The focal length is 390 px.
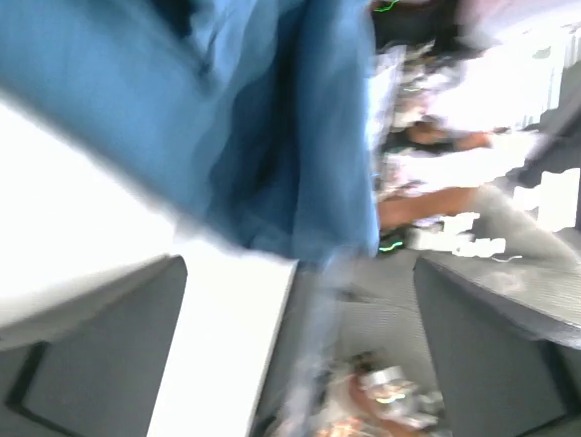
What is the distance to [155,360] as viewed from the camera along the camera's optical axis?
122 millimetres

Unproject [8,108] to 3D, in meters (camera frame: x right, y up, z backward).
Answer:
(-0.059, 0.023, -0.083)

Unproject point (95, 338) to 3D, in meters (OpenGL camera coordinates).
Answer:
(-0.044, -0.027, -0.088)

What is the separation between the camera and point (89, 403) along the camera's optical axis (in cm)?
8.5

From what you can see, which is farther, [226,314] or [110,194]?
[226,314]

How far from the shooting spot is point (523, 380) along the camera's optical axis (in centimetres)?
7.5

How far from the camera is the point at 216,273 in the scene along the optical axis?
20.1 centimetres

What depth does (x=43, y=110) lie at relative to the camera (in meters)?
0.088

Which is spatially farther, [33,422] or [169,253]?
[169,253]

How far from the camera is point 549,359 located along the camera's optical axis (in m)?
0.067

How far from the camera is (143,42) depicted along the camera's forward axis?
10.6 centimetres

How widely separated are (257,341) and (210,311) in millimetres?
103

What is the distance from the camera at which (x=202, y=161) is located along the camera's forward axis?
147mm

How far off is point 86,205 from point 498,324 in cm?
10.8

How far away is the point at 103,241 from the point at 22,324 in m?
0.033

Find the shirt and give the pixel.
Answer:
[251, 124]

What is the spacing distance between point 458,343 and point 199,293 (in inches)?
4.75

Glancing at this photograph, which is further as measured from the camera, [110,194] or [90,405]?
[110,194]
